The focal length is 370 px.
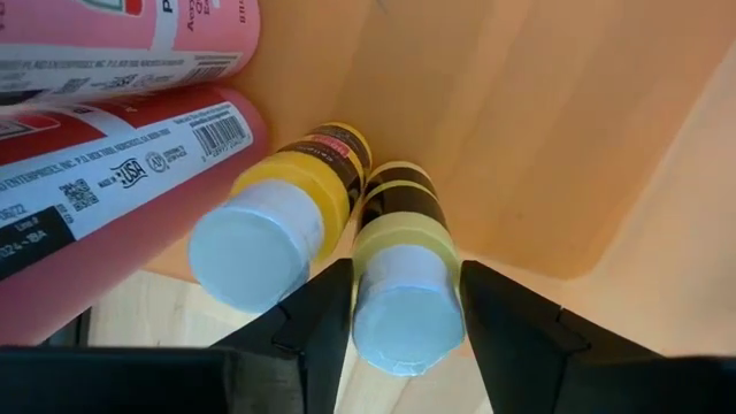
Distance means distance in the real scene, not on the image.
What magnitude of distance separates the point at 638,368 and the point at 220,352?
48mm

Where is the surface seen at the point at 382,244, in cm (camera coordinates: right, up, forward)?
(0.3, -0.9, 10.1)

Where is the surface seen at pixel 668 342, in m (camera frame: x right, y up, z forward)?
(0.164, -0.072, 0.202)

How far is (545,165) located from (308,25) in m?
0.120

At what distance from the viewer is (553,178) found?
6.75 inches

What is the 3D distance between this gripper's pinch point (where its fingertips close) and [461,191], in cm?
7.9

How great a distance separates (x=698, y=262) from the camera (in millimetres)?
184

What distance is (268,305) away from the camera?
0.090 meters

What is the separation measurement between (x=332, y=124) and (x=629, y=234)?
0.152m

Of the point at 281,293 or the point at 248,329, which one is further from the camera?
the point at 281,293

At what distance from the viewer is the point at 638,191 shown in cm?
17.2

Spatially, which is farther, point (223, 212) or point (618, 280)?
point (618, 280)

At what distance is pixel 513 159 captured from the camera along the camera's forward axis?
16.9 centimetres

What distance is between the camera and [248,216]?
0.083 m

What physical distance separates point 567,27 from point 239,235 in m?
0.148

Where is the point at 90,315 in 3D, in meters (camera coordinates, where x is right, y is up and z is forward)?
(-0.166, -0.062, 0.217)

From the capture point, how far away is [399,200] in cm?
12.1

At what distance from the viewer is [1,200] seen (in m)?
0.067

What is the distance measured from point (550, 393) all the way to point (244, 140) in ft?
0.422

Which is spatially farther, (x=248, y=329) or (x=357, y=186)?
(x=357, y=186)

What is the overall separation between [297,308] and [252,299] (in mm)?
22

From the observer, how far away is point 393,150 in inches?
6.71

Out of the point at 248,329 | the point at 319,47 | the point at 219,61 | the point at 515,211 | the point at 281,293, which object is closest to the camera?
the point at 248,329

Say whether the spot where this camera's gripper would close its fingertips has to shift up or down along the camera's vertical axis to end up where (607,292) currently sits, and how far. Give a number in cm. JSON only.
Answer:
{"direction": "down", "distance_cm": 2.4}

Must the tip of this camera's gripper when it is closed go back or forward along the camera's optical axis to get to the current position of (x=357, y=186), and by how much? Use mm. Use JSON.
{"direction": "forward", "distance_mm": 23}

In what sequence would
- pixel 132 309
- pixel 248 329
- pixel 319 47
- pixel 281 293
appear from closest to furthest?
pixel 248 329 → pixel 281 293 → pixel 319 47 → pixel 132 309

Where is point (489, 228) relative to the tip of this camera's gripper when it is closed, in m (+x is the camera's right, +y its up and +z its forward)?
(0.048, 0.010, 0.073)
